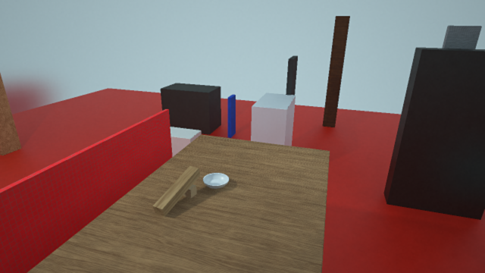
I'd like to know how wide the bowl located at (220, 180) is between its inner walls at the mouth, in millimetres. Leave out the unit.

96

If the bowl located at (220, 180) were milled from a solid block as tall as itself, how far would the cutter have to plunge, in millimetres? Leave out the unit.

21

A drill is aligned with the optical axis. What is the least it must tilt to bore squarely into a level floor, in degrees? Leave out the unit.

69

